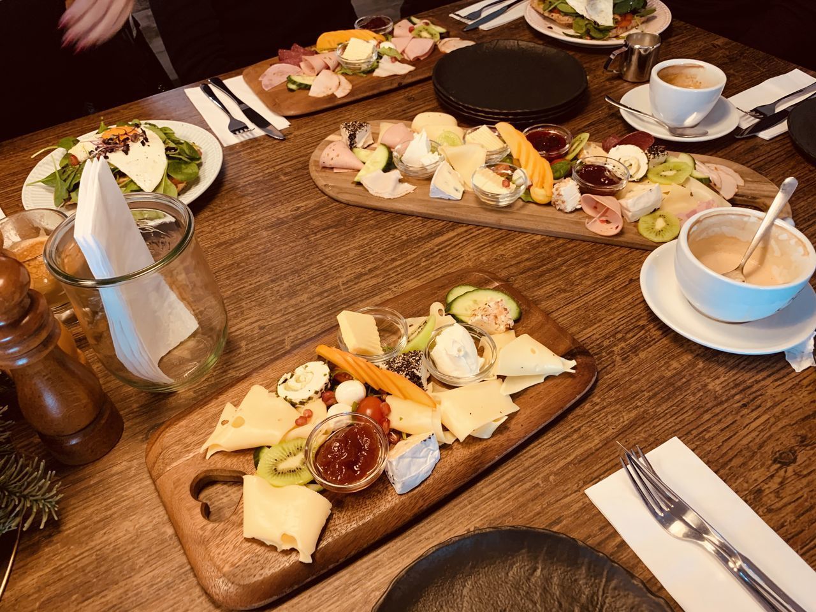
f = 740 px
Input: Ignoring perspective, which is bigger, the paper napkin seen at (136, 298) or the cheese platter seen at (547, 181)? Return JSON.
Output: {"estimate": "cheese platter"}
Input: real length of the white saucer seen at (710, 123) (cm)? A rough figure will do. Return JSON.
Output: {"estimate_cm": 14}
